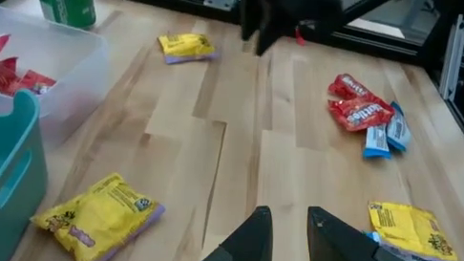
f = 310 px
TCP advance needed to reach the yellow candy (cm) ... 11
the yellow candy vertical misalignment, end effector frame (cm; count down as positive) ... +7
the yellow candy left or right of hand ... left
